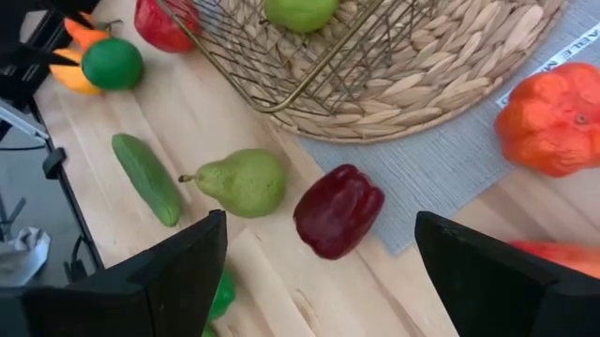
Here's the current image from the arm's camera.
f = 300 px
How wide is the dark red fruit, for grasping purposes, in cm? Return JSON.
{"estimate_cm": 7.7}
